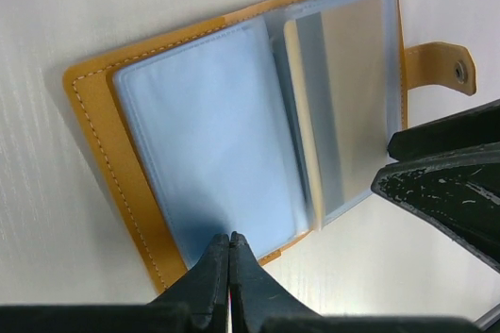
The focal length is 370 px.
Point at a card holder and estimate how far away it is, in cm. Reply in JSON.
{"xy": [177, 191], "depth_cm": 13.4}
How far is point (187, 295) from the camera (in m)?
0.084
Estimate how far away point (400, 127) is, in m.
0.192
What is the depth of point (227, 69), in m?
0.131
